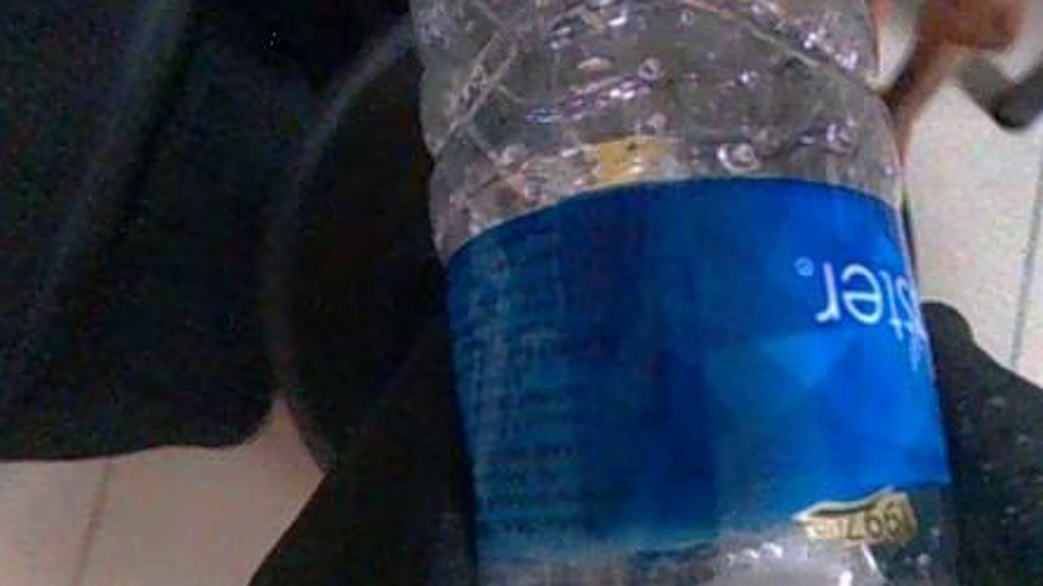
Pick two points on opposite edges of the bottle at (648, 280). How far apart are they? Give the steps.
Actual size ≈ 3.6 cm
Edge pixels: (449, 299), (904, 257)
Size in the image = √((904 - 449)² + (299 - 257)²) = 457 px
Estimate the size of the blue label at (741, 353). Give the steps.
Actual size ≈ 3.6 cm
Edge pixels: (459, 393), (920, 328)
Size in the image = √((920 - 459)² + (393 - 328)²) = 466 px
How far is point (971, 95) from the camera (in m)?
0.60
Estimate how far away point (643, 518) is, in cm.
6.4
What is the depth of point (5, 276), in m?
0.37
